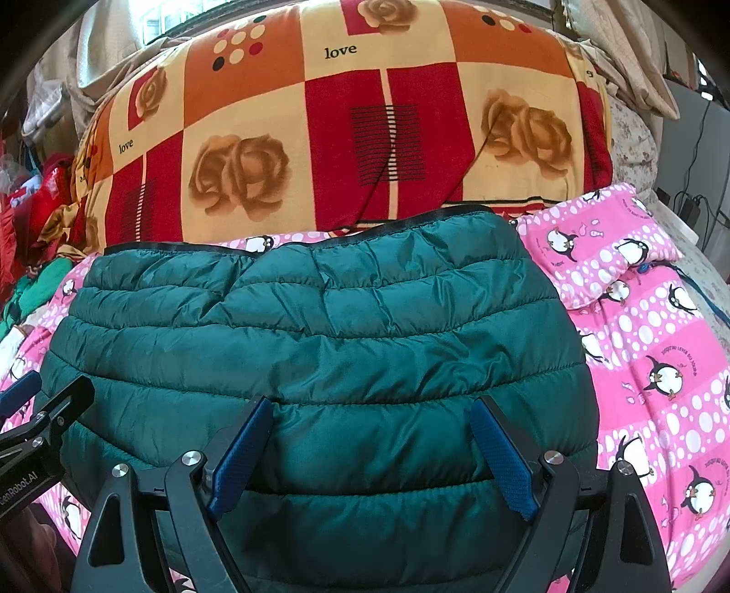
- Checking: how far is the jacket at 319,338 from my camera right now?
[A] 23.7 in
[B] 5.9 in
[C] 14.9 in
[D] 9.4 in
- B
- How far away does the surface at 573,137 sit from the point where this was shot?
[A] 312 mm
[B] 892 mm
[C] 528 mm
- A
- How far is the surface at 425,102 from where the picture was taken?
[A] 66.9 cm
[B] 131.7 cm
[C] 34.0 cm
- C
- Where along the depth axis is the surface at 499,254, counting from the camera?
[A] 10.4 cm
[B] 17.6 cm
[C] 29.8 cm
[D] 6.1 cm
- B
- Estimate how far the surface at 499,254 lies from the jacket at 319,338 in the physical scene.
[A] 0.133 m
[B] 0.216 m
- A
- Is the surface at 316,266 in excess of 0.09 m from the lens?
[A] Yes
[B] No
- A
